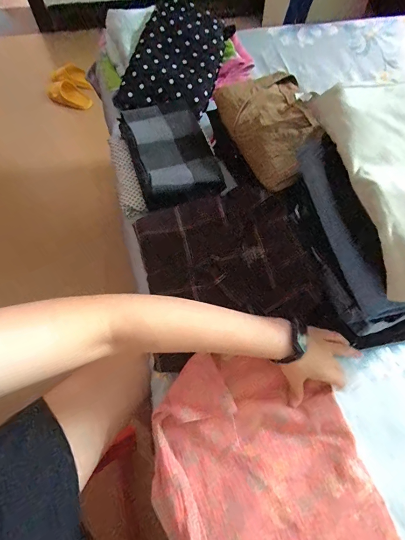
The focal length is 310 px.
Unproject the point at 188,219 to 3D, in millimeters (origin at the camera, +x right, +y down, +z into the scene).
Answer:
(-24, -87, 537)

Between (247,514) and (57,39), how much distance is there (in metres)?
2.101

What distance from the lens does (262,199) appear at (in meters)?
0.525

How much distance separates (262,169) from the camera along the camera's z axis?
0.522 m

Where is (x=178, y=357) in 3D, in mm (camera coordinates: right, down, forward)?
(-35, 131, 464)

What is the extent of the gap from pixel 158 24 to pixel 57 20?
1171mm

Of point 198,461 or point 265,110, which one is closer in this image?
point 198,461

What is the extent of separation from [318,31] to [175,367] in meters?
0.899

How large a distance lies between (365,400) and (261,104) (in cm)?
52.2

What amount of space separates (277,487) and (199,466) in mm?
102

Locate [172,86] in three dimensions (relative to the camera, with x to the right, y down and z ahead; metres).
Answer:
(-0.062, -0.387, 0.652)

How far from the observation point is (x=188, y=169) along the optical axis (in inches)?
22.22

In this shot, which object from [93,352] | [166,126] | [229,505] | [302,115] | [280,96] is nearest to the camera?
[93,352]

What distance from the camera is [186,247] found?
1.702ft

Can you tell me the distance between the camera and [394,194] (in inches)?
12.90

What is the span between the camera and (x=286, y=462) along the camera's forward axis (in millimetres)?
405

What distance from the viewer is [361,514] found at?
0.379 m

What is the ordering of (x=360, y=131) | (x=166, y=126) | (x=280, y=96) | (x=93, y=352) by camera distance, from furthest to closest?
1. (x=166, y=126)
2. (x=280, y=96)
3. (x=360, y=131)
4. (x=93, y=352)

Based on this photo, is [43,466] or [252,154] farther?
[252,154]

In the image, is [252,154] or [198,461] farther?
[252,154]

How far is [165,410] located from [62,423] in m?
0.154

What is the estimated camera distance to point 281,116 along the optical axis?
534 millimetres

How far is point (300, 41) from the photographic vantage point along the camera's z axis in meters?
0.794
